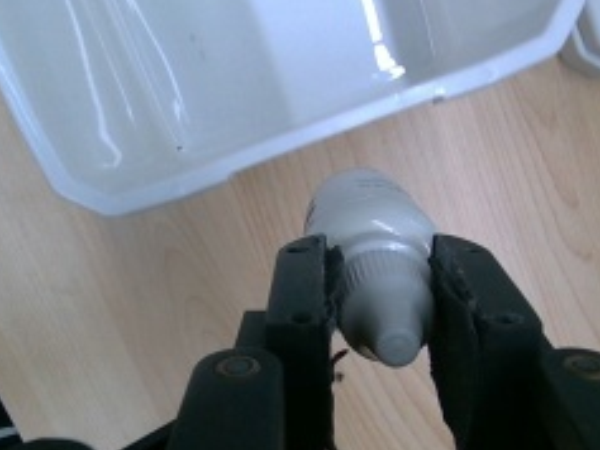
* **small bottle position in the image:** x=375, y=259
